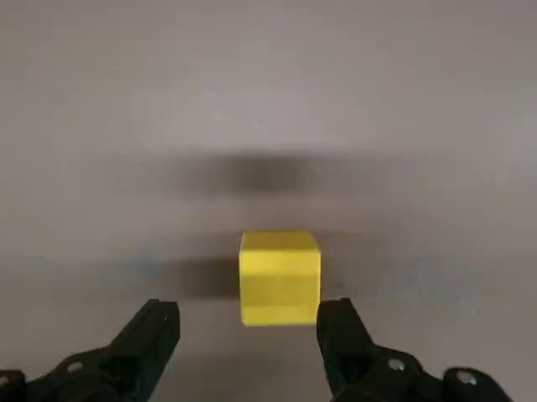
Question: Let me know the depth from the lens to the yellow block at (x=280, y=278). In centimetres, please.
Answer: about 19.8cm

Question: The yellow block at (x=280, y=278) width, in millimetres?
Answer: about 50mm

